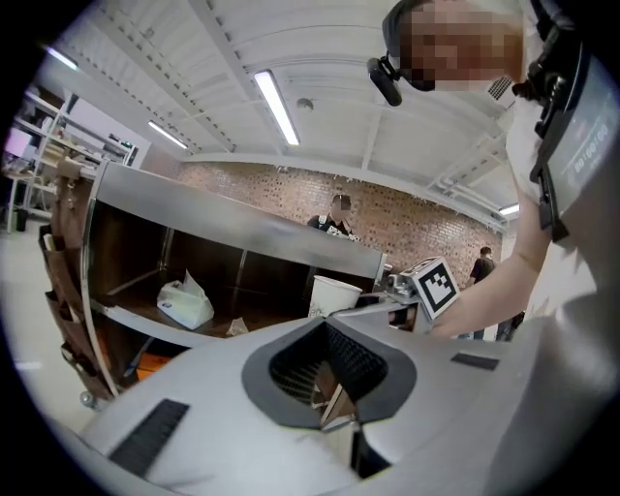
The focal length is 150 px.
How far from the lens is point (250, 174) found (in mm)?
2425

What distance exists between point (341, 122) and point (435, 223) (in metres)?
2.103

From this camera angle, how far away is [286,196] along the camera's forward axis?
2318 millimetres

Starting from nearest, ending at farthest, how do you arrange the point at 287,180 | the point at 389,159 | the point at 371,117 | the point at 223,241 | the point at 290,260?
the point at 223,241 < the point at 290,260 < the point at 371,117 < the point at 389,159 < the point at 287,180

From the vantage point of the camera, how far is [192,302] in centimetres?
27.9

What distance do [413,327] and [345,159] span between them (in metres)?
2.666

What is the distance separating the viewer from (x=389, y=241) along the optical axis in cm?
209.4

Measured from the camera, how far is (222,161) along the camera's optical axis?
2529mm

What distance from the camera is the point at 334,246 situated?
1.044 ft

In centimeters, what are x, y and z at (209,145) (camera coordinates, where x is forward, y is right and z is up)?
(246.5, -233.9, 223.4)

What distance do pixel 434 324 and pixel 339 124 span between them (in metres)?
2.254

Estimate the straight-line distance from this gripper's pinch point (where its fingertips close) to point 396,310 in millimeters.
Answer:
123

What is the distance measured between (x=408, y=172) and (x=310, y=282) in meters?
2.490

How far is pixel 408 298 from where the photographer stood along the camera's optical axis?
172 millimetres

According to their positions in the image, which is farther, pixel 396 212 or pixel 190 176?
pixel 190 176

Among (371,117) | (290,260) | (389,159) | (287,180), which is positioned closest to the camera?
(290,260)

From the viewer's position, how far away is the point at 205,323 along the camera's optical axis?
0.293 meters

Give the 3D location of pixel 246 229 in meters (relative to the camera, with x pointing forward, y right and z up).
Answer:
(0.239, -0.118, 0.029)

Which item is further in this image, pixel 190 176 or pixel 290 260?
pixel 190 176

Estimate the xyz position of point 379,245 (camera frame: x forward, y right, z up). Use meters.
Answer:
(2.110, 0.972, 0.006)

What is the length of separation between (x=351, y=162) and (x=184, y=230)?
2.605 m

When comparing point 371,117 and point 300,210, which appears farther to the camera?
point 300,210

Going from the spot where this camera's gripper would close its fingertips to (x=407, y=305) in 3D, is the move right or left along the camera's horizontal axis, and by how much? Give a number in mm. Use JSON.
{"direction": "right", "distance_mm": 113}

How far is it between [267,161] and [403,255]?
9.201 ft

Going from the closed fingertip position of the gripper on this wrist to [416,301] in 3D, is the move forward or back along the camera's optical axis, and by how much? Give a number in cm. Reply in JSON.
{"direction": "forward", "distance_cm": 4.9}

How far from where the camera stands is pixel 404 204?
6.890 ft

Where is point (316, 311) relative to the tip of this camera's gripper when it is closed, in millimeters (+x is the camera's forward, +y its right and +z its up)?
(102, -6, -46)
